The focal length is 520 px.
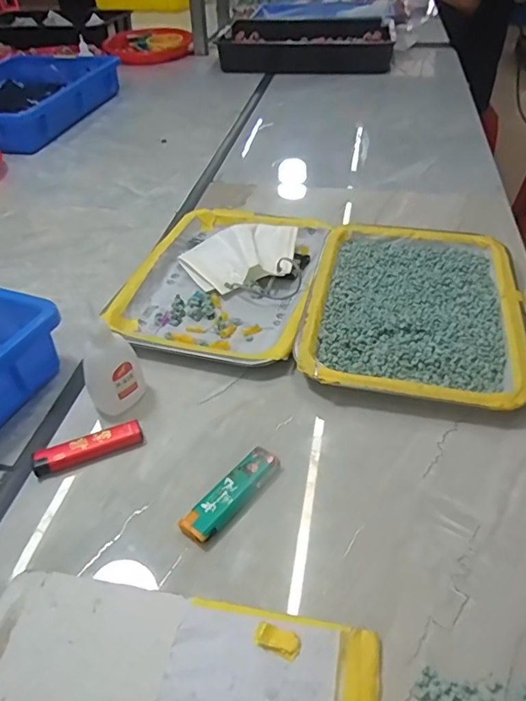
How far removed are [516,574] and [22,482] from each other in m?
0.332

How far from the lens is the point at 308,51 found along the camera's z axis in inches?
45.03

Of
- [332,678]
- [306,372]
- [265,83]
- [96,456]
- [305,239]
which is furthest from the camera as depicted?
[265,83]

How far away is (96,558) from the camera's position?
32.4 cm

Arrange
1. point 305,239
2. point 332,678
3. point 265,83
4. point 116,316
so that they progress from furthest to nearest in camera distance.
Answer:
1. point 265,83
2. point 305,239
3. point 116,316
4. point 332,678

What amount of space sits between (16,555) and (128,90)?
106.5 cm

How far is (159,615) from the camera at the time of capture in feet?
0.966

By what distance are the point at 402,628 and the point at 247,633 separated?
0.086 meters

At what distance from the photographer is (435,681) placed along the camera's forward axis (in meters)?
0.268

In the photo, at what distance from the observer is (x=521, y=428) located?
1.276ft

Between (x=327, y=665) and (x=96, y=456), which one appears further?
(x=96, y=456)

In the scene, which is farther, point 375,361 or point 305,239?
point 305,239

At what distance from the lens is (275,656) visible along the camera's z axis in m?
0.275

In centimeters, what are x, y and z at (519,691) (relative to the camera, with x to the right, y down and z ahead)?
(13.0, 17.3, 26.4)

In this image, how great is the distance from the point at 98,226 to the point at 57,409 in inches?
12.60

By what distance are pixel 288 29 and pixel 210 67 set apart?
253 mm

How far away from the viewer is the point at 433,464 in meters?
0.371

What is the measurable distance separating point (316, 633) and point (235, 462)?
12.9 cm

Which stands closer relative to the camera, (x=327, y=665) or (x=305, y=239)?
(x=327, y=665)

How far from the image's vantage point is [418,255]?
0.557m

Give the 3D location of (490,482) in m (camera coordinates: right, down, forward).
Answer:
(0.157, 0.091, 0.360)

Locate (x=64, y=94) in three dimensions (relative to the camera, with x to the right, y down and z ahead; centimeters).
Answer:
(-36.3, -46.9, 94.9)

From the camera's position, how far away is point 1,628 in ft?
0.964
